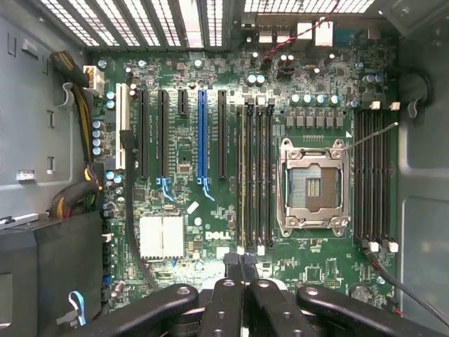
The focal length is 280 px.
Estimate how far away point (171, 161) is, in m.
0.288
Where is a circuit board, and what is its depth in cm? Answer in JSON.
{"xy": [211, 213], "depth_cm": 28.8}
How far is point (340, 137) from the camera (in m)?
0.290
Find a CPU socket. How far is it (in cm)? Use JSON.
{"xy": [312, 186], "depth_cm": 28.7}
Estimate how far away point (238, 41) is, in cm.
28.6
